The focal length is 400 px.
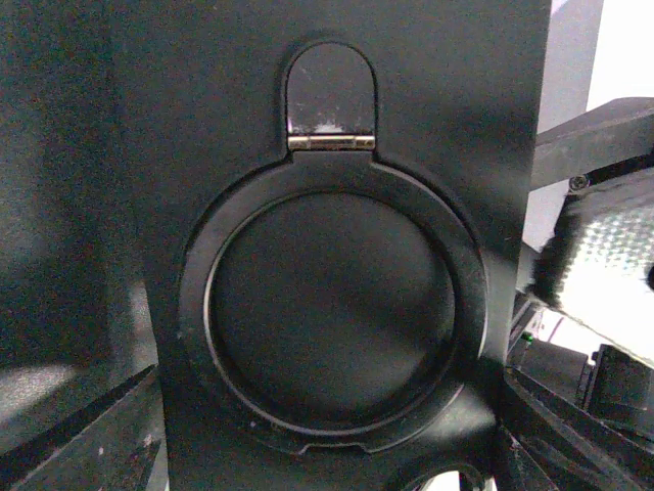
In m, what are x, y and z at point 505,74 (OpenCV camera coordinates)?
(0.030, -0.029, 0.067)

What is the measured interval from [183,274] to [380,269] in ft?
0.114

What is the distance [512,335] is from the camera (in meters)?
0.392

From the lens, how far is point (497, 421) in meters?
0.073

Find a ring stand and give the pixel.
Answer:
[332, 297]

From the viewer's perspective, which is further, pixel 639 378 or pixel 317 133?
pixel 639 378

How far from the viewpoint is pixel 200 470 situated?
0.264ft

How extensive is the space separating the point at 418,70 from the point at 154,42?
1.66 inches

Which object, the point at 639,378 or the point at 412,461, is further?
the point at 639,378

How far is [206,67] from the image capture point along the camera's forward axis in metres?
0.064

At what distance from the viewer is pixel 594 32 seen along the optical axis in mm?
452

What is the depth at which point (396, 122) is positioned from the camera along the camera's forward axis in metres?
0.067

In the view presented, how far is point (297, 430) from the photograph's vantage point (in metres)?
0.075

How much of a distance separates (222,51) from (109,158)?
4.0 centimetres

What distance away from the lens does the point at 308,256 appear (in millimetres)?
72

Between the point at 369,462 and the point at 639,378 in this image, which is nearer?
the point at 369,462

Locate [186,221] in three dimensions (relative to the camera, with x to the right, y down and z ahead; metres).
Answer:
(-0.024, -0.005, 0.069)
